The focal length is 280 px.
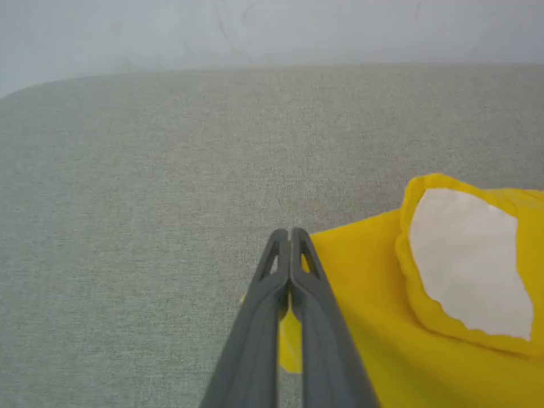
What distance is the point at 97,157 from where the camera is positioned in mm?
261

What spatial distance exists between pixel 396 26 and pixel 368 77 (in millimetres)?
167

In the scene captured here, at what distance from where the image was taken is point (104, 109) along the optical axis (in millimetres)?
298

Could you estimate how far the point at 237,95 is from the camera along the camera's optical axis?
28.8 cm

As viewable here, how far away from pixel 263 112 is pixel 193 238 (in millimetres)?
139

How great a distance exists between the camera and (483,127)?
235mm

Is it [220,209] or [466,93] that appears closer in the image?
[220,209]

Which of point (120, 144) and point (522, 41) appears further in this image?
point (522, 41)

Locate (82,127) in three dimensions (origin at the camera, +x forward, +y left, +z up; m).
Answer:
(0.287, 0.184, 0.075)

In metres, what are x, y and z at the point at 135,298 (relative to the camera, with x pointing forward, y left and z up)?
(0.186, 0.089, -0.062)

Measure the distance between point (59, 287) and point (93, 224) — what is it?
0.162 ft

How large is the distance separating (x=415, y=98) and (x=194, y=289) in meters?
0.26

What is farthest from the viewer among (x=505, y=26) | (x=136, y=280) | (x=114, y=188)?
(x=505, y=26)

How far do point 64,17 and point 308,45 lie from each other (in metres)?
0.34

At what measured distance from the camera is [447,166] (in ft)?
0.70

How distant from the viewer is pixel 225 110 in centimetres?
27.7

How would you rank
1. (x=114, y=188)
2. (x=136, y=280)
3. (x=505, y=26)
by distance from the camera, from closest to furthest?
1. (x=136, y=280)
2. (x=114, y=188)
3. (x=505, y=26)

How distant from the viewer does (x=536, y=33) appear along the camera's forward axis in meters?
0.36

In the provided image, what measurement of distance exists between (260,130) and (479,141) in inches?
7.65

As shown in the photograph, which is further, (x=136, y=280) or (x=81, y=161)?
(x=81, y=161)

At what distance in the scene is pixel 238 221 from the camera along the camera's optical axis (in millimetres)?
208

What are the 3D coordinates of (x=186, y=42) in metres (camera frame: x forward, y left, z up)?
(0.427, 0.125, 0.238)

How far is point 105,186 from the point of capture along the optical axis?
9.46 inches
